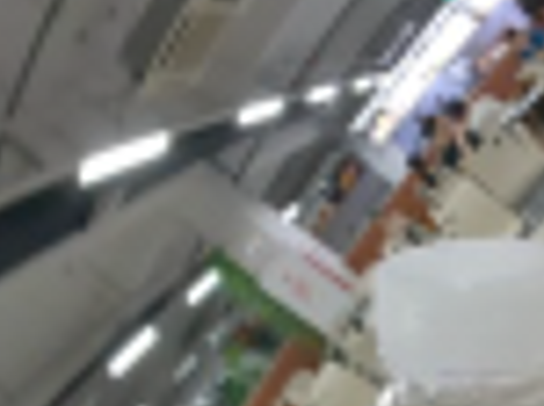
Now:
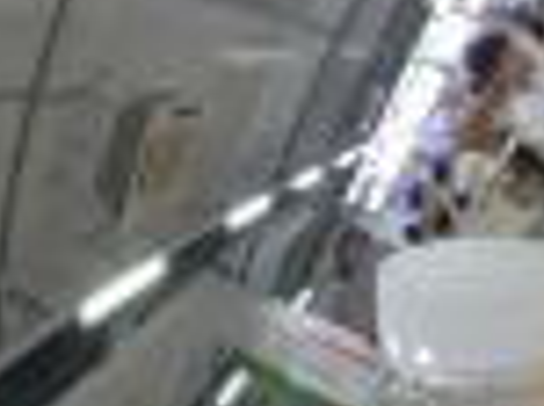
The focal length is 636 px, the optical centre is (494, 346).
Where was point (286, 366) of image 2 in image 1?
[262, 273]
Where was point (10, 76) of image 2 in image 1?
out of view
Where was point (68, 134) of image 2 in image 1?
out of view
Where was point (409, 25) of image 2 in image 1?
out of view
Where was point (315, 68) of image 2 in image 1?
out of view
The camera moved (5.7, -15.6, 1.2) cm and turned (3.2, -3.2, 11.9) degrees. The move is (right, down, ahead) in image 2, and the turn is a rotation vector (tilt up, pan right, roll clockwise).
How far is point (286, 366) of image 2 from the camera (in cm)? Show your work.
Same point in image 1: (262, 273)
Lens distortion: too large to triangulate
Estimated depth: about 744.9 cm
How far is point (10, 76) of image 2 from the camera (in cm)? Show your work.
Same point in image 1: out of view, so can't triangulate
Estimated depth: about 264.7 cm
